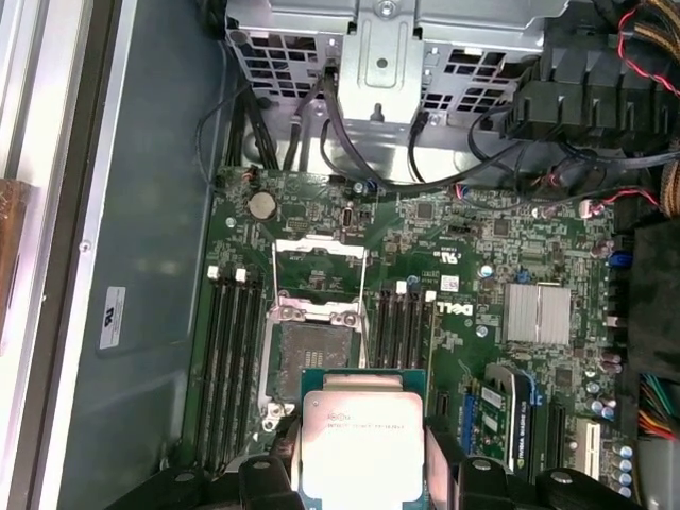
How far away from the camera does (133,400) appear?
0.24 meters

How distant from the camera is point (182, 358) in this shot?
0.982 ft

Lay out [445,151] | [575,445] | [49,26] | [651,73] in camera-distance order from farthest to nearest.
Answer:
[49,26], [445,151], [575,445], [651,73]

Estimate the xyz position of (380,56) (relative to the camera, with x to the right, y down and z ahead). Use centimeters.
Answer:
(2.5, -11.9, 24.7)

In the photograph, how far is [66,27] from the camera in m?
0.36

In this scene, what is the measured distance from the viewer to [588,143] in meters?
0.27

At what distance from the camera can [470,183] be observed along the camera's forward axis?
33.3cm

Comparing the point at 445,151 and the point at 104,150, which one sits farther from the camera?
the point at 445,151

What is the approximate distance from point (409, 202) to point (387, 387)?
195mm

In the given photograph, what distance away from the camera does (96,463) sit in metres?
0.21

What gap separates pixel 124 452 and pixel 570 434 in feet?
0.95

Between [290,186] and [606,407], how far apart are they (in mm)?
280

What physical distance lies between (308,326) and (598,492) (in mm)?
227

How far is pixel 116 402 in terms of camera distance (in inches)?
8.58

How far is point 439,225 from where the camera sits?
0.32m

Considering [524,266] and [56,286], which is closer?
[56,286]

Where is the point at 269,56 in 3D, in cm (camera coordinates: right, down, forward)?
(-4.7, -13.8, 28.5)

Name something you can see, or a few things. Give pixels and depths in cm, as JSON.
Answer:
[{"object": "socket", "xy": [315, 357], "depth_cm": 30.8}, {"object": "motherboard", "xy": [468, 228], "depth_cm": 31.0}]
